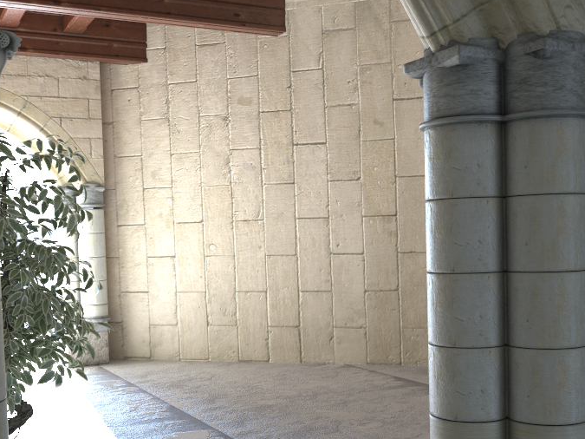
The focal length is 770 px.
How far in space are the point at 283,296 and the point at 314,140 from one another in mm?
1471

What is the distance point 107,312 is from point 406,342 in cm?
293

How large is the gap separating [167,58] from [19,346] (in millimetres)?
5079

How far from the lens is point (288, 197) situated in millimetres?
7220

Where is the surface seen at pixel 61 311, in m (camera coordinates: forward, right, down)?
(3.10, -0.94, 0.37)

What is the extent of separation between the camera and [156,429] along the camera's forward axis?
4737 millimetres

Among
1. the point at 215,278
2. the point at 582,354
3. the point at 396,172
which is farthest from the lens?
the point at 215,278

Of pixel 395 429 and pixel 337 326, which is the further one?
pixel 337 326

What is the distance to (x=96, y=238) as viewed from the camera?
7.43 metres

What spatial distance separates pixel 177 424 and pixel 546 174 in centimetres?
329

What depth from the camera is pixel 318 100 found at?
23.5 feet

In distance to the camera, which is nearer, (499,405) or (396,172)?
(499,405)

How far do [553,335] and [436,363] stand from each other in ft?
1.21

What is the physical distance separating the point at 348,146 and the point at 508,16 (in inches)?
186

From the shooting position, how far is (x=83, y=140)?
7.45 m

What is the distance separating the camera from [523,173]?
234cm

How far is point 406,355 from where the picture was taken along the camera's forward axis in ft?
22.6

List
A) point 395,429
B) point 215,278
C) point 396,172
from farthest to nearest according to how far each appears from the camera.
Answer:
1. point 215,278
2. point 396,172
3. point 395,429

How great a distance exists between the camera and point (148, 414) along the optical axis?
5.18m

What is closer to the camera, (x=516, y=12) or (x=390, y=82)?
(x=516, y=12)

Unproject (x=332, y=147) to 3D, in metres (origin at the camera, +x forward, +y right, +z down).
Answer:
(7.11, 0.36, -0.66)

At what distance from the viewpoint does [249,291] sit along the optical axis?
288 inches

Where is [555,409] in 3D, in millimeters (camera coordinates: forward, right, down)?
(2290, 792, 573)
